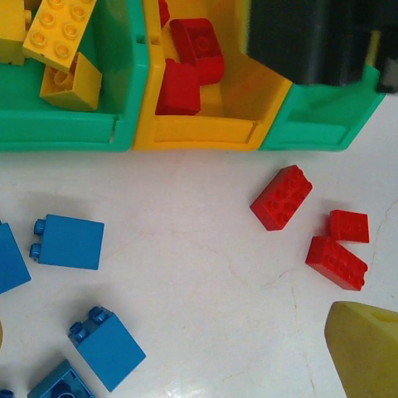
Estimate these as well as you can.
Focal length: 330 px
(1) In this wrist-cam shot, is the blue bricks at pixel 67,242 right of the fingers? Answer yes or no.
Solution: No
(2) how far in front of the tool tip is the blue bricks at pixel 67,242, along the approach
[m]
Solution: 0.108 meters
